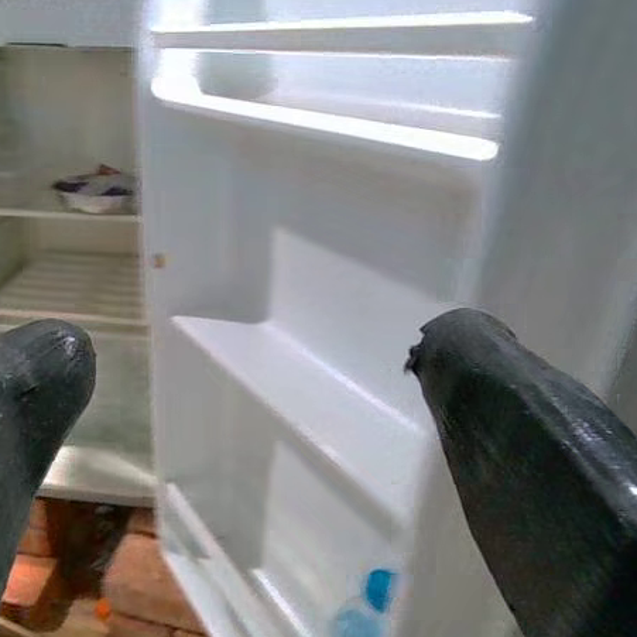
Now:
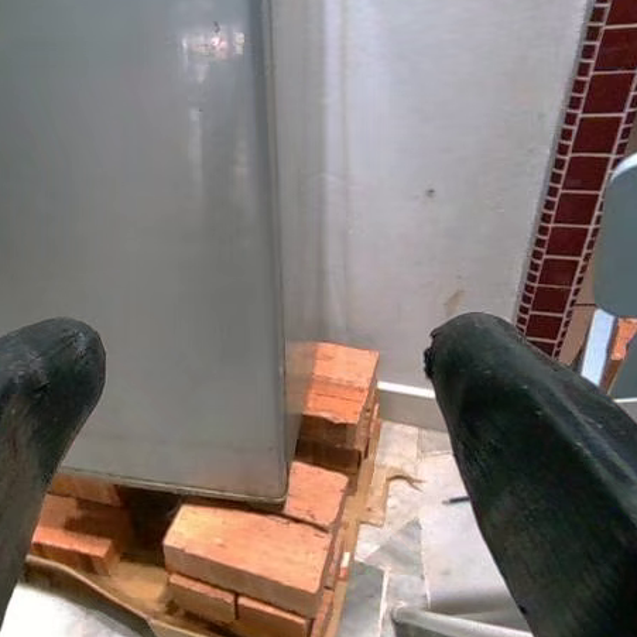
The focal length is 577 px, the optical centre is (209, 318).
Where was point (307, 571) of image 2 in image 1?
hidden
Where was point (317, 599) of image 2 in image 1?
hidden
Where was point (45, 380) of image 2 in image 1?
on the gripper
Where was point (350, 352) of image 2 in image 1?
hidden
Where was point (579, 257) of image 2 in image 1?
hidden
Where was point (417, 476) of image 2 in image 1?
hidden
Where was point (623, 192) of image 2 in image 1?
hidden
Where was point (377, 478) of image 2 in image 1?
hidden
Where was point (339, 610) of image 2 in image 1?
out of view
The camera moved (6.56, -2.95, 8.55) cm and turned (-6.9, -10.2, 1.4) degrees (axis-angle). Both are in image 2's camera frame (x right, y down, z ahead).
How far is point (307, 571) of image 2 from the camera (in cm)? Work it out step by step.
In image 1: hidden, so can't triangulate
Estimated depth: about 68.6 cm
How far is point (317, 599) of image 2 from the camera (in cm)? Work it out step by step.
In image 1: hidden, so can't triangulate
Estimated depth: about 67.8 cm
